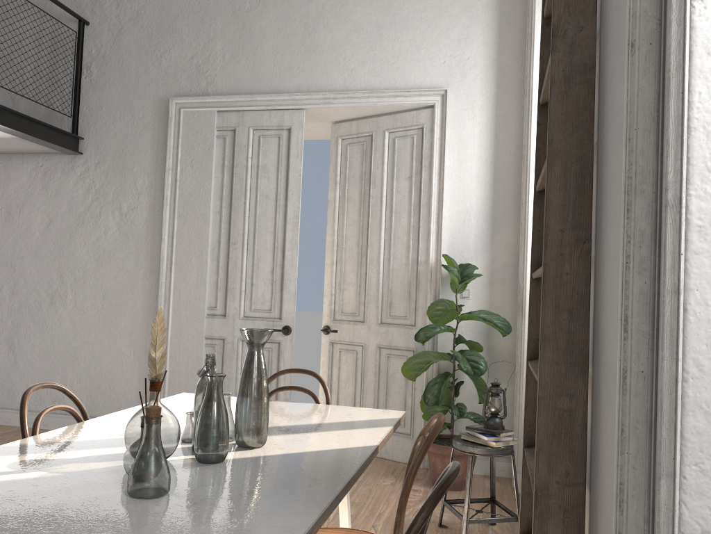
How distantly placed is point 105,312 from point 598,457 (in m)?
4.95

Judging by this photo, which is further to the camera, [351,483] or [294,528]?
[351,483]

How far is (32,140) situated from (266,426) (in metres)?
4.16

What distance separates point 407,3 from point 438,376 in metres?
2.95

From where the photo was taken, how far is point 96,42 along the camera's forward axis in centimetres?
554

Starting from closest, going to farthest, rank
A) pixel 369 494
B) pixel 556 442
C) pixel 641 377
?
1. pixel 641 377
2. pixel 556 442
3. pixel 369 494

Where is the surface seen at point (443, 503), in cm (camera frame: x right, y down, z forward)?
(50, 131, 350)

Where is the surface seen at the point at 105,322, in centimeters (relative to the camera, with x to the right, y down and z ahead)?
(-218, 44, 538)

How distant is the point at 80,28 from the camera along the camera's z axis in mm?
5452

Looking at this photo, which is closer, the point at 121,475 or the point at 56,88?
the point at 121,475

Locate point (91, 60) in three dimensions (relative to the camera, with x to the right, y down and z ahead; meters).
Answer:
(-2.38, -1.90, 5.55)

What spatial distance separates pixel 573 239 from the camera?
1.34 meters

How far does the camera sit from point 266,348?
5081 millimetres

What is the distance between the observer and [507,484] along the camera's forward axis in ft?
14.3

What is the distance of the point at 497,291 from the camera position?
4664 mm

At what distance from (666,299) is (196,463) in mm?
1453

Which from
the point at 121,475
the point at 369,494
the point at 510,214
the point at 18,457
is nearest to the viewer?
the point at 121,475

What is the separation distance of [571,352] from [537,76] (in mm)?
3468

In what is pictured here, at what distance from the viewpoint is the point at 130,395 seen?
529 centimetres

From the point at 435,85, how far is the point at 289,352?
2.43m

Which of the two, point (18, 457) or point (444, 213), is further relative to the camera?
point (444, 213)

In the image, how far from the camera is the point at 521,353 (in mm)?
4268

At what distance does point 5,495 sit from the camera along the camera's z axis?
57.4 inches
